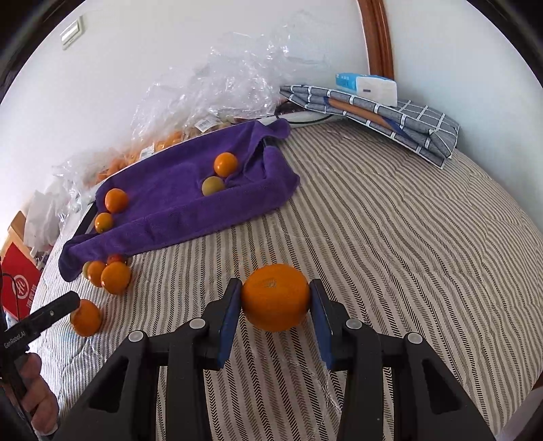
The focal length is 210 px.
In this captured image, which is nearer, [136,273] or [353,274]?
[353,274]

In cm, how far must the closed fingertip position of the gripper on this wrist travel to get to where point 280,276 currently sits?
2.2

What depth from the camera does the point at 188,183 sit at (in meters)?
0.276

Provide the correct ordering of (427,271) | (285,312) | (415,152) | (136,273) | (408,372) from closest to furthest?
1. (408,372)
2. (285,312)
3. (427,271)
4. (136,273)
5. (415,152)

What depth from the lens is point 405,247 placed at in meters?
0.149

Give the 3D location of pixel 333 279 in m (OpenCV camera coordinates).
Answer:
(0.042, 0.035, 0.146)

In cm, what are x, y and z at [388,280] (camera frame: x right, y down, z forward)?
(8.3, 3.6, 13.4)

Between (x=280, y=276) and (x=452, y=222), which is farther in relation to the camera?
(x=452, y=222)

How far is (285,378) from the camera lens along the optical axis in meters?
0.105

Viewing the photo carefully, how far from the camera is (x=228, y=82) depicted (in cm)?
35.4

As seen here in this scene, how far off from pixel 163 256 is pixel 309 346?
0.542ft

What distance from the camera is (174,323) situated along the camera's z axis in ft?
0.461

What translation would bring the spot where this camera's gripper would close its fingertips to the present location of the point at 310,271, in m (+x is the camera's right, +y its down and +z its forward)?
(0.025, -0.006, 0.025)

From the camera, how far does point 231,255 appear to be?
0.585 feet

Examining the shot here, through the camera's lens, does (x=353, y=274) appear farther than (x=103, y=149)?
No

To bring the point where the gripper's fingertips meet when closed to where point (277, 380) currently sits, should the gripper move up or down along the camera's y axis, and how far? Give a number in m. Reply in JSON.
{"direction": "down", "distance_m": 0.055}

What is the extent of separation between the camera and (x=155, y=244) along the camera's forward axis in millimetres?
199

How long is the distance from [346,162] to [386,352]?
0.231 m

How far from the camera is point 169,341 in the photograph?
0.070 meters

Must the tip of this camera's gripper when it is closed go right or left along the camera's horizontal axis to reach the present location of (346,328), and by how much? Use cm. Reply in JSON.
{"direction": "right", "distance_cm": 2.7}

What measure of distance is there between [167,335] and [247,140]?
0.957 ft

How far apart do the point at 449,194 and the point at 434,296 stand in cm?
13.9

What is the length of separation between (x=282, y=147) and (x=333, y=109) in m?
0.111

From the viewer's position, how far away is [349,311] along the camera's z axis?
125 mm

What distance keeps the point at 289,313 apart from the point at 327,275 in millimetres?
55

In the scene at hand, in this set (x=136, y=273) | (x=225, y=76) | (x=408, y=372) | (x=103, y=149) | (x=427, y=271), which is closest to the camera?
(x=408, y=372)

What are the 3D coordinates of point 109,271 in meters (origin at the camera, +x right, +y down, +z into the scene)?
(-0.167, 0.041, 0.159)
